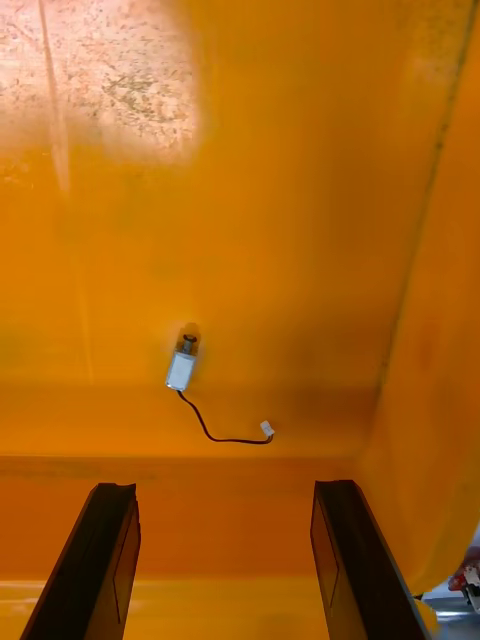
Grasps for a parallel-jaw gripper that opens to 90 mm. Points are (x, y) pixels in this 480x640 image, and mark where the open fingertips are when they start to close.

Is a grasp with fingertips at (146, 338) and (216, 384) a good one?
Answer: Yes

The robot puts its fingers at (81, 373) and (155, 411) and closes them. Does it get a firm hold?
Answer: No

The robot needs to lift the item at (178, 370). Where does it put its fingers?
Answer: [[150, 349], [216, 366]]

